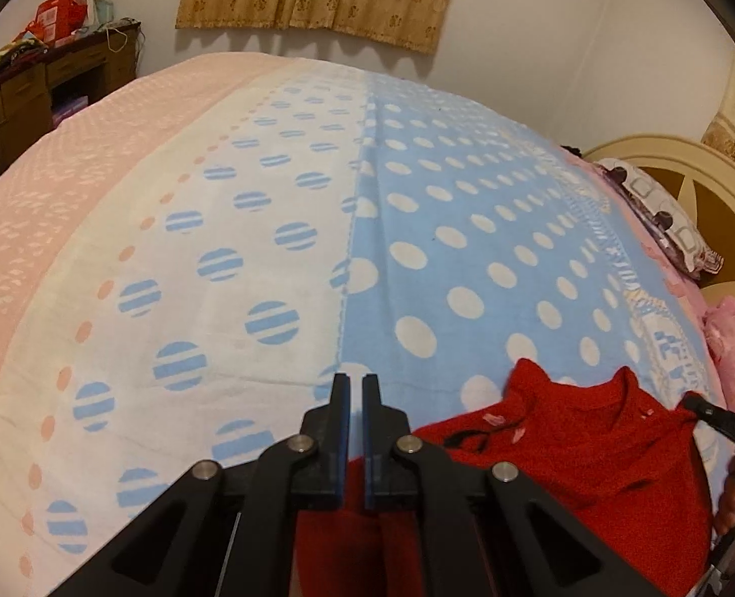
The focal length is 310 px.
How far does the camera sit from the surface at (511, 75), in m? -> 1.385 m
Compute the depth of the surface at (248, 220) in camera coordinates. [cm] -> 22.0 cm
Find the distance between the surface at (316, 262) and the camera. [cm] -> 21.0 cm
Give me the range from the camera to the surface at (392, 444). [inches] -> 3.0 in
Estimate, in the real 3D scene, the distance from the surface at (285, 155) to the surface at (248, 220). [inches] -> 4.6 in
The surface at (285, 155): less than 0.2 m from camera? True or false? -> False
